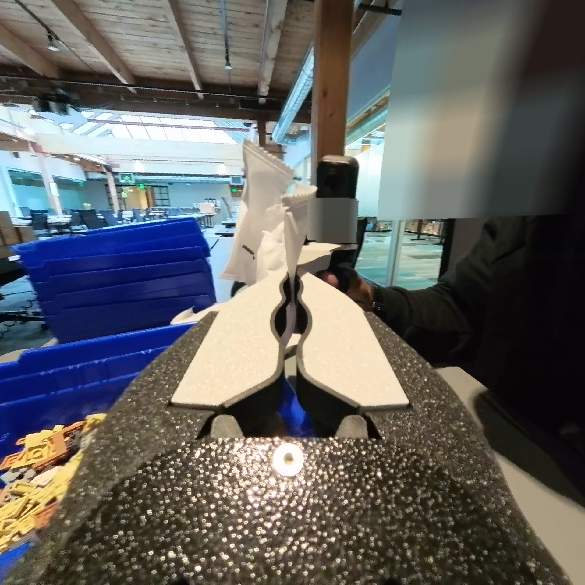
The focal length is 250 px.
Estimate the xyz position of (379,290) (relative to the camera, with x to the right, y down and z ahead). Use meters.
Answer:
(0.130, -0.002, 0.365)

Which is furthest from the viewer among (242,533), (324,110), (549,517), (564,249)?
(324,110)

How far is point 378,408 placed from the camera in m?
0.063

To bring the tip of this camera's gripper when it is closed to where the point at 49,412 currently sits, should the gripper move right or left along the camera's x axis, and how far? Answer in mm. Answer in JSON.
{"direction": "left", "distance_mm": 266}

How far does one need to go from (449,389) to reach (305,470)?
4.6cm

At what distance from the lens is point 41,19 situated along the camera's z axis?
3.340 metres

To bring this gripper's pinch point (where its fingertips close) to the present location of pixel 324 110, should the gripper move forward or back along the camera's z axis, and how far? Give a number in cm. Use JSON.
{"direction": "forward", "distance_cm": 127.1}

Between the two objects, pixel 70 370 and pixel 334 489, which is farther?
pixel 70 370

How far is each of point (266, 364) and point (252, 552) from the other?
0.040 m

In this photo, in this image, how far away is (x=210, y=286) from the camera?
20.24 inches

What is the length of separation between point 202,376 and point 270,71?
5.417 metres

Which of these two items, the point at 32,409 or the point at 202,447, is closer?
the point at 202,447

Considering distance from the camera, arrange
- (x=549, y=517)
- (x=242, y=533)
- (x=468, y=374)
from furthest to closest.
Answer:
(x=468, y=374), (x=549, y=517), (x=242, y=533)

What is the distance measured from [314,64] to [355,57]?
123.65 inches

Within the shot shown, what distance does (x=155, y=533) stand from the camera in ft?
0.131

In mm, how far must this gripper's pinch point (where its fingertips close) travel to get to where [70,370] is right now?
291

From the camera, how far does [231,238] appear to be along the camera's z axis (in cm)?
267.5

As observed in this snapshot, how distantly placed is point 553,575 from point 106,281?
0.556 m

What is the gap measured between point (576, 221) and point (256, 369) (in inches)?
14.48

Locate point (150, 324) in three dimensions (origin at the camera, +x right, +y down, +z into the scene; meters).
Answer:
(-0.287, 0.064, 0.496)

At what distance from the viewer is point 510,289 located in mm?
315

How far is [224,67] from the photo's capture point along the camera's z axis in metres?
4.401

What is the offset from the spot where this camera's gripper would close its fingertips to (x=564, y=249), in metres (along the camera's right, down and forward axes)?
(0.292, -0.035, 0.120)

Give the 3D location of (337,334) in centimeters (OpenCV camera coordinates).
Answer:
(1.6, 1.4, 8.4)

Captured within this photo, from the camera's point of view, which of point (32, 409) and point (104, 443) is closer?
point (104, 443)

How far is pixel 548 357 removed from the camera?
0.275m

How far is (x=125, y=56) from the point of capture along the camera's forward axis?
409.6 cm
